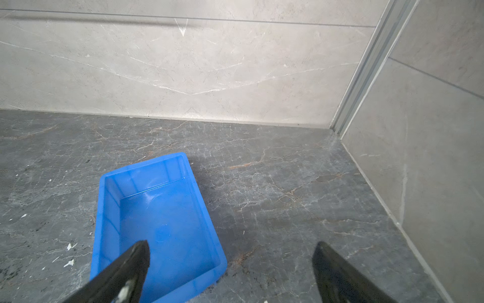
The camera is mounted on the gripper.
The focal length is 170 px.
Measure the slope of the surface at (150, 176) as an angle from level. roughly 88 deg
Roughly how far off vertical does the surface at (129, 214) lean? roughly 89 deg
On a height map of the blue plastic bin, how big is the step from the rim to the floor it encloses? roughly 2.3 inches
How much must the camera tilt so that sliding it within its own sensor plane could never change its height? roughly 48 deg
